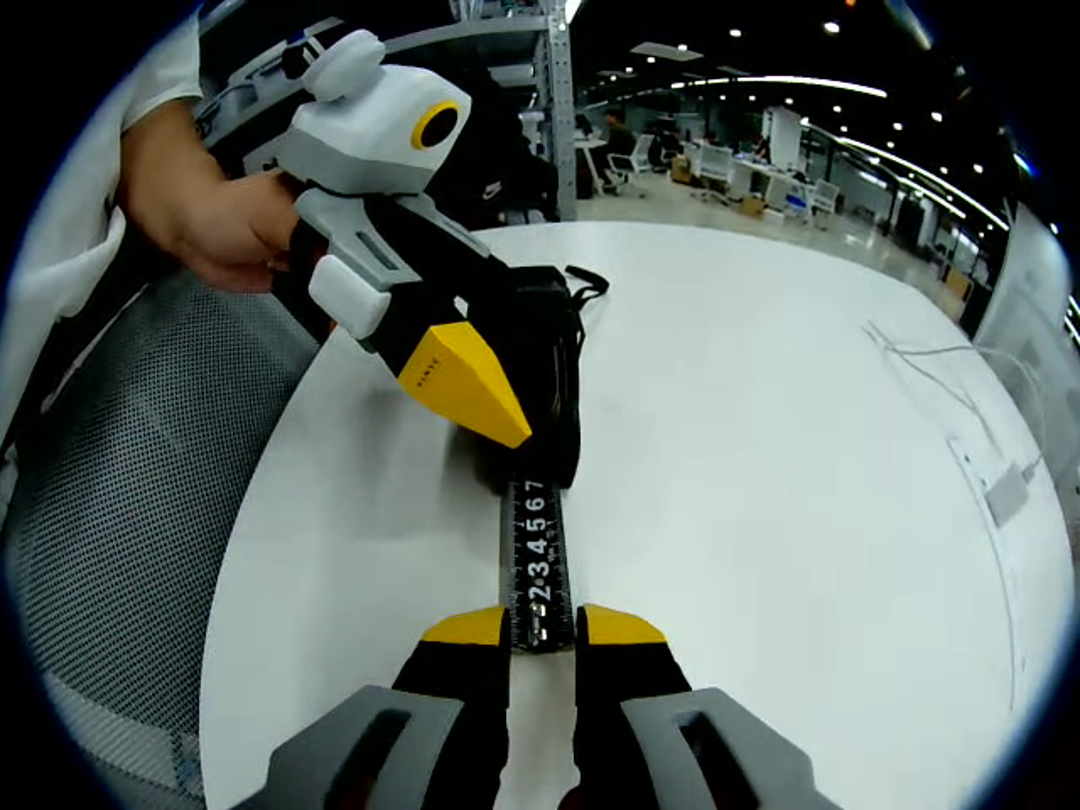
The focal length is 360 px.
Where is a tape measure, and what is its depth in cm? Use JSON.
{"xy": [534, 540], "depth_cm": 14.3}
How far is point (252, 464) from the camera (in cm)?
21.6
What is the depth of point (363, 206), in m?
0.119
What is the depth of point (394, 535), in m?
0.163
